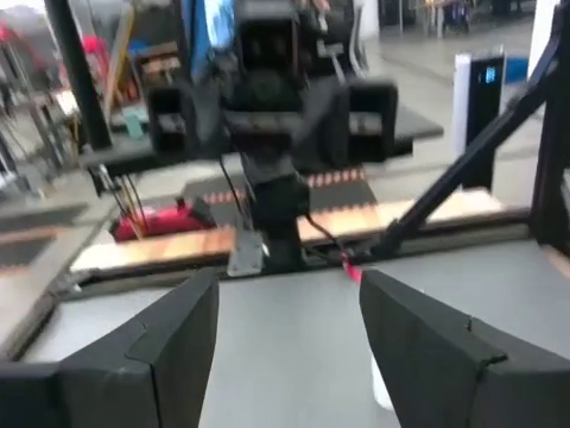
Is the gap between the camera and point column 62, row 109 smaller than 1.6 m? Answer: no
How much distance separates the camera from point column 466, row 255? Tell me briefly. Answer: I'd estimate 0.54 m.
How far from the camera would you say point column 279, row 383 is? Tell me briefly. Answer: That's 0.40 m.
